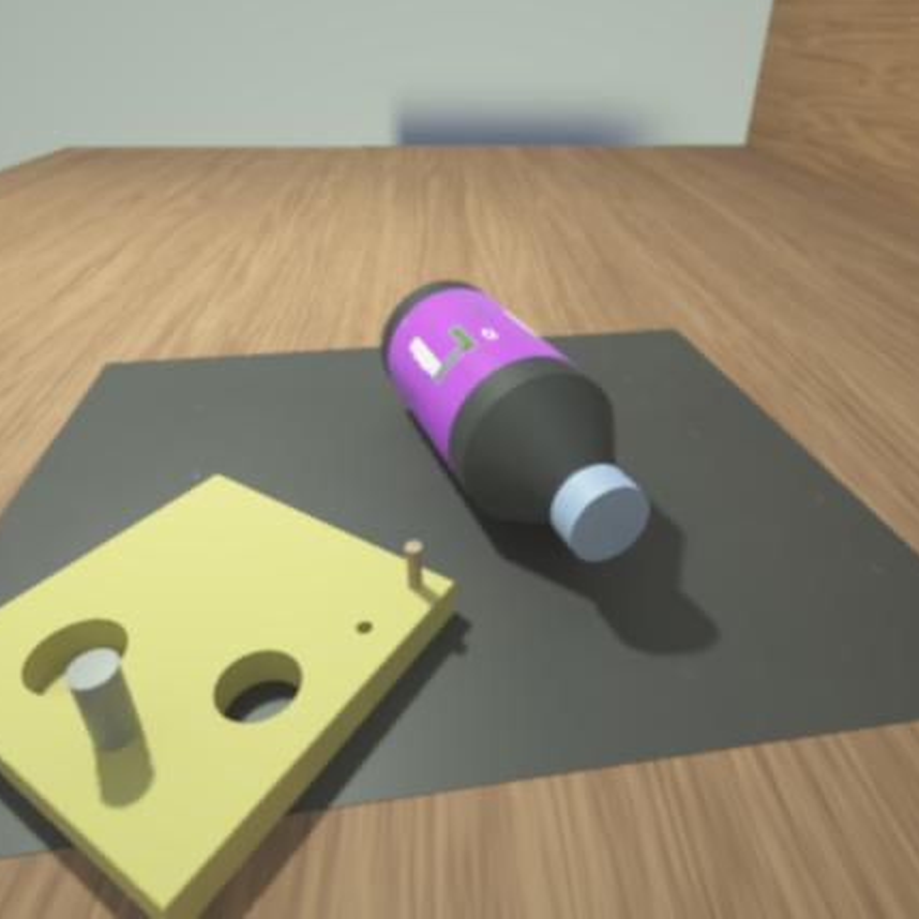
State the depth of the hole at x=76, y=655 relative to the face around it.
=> 1.2 centimeters.
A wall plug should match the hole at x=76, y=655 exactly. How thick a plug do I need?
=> 2.8 centimeters.
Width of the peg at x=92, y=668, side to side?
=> 1.2 centimeters.
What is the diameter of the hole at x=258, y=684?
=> 2.5 centimeters.
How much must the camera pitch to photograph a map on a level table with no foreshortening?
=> 56 degrees.
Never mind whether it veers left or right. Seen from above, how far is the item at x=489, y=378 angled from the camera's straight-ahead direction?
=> 22 degrees.
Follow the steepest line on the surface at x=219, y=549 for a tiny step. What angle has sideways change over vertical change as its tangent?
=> 90 degrees.
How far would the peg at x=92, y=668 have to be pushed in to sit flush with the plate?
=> 2.4 centimeters.
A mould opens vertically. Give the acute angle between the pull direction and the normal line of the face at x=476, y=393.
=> 44 degrees.
